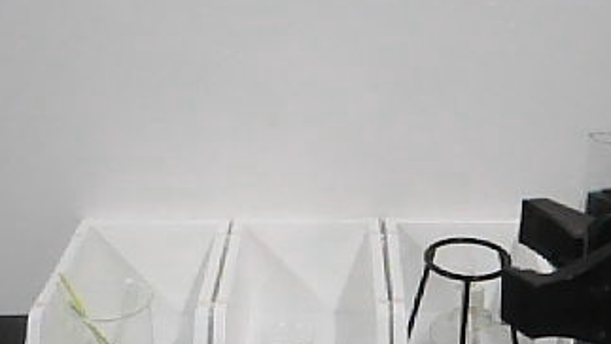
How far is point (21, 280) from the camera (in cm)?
100.8
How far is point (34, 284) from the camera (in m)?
1.005
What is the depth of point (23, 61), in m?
0.910
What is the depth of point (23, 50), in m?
0.907
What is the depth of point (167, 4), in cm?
88.5
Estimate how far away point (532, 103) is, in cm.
92.7
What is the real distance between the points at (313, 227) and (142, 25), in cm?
26.5
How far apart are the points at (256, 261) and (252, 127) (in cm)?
14.5
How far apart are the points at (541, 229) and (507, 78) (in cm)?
56.0
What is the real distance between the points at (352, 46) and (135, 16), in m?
0.210
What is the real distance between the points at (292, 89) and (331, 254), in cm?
18.0
